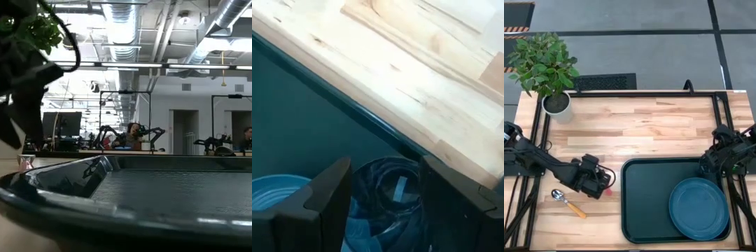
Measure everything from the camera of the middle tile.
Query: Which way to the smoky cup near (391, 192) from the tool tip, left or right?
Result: Right
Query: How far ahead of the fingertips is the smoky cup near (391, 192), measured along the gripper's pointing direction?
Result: 0.145 m
